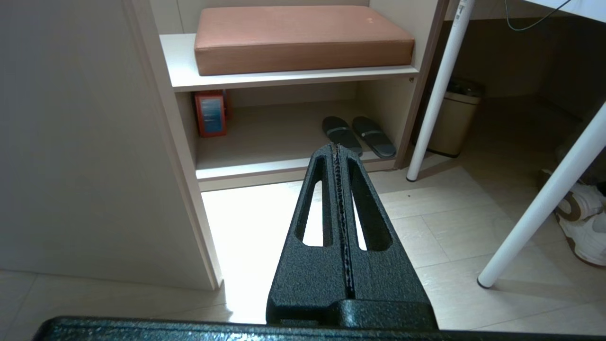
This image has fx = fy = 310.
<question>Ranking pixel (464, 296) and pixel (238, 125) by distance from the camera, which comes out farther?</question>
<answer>Pixel (238, 125).</answer>
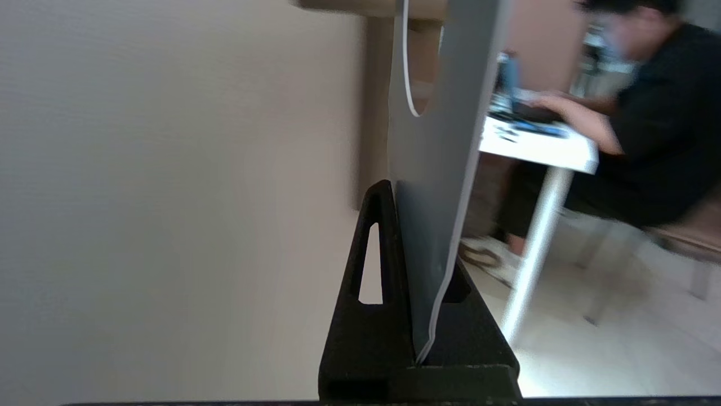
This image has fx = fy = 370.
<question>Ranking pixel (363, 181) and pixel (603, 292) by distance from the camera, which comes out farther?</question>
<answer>Pixel (603, 292).</answer>
